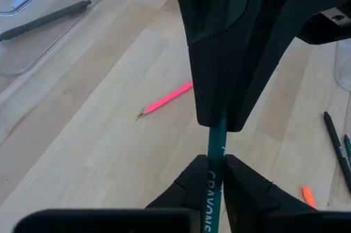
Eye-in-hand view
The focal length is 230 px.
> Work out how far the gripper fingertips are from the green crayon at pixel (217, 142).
1.7 cm
